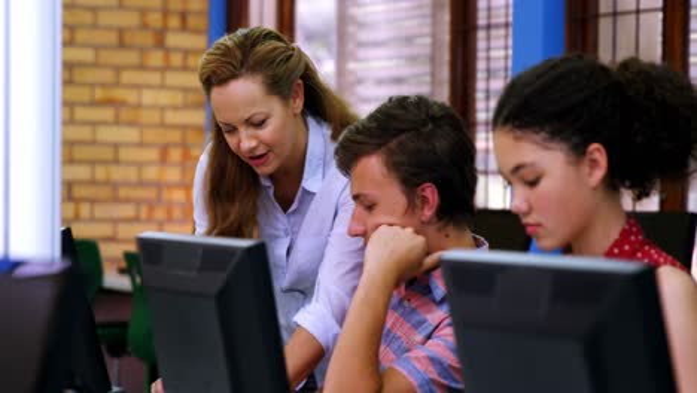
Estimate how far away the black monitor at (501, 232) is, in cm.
428.5
